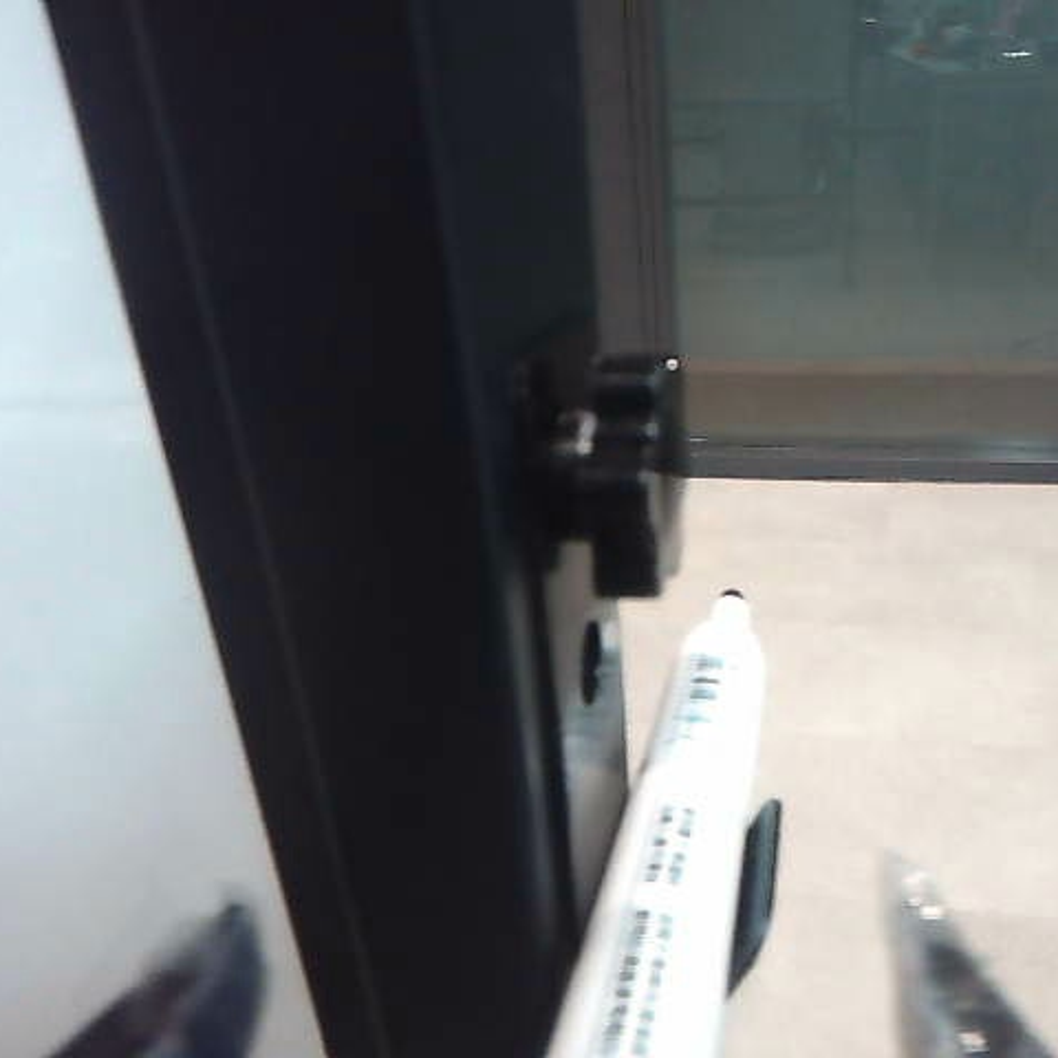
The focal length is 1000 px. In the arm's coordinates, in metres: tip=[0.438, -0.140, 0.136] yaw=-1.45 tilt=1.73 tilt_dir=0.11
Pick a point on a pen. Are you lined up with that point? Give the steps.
Pen: at (677, 851)
Spot straight below the gripper: (573, 915)
Offset right in the picture ≈ 0.009 m
Offset up in the picture ≈ 0.011 m
Picture right, in the arm's axes = (cos(yaw), sin(yaw)) = (cos(-1.45), sin(-1.45)) = (0.121, -0.993)
Picture up, in the arm's axes = (-sin(yaw), cos(yaw)) = (0.993, 0.121)
Move = offset right × picture right + offset up × picture up = 0.009 × (0.121, -0.993) + 0.011 × (0.993, 0.121) = (0.012, -0.008) m
New position = tip + move = (0.438, -0.140) + (0.012, -0.008) = (0.450, -0.148) m
Distance to move = √(0.012² + (-0.008)²) = 0.014 m
Lined up (within 0.02 m)? 0.014 < 0.02, so yes
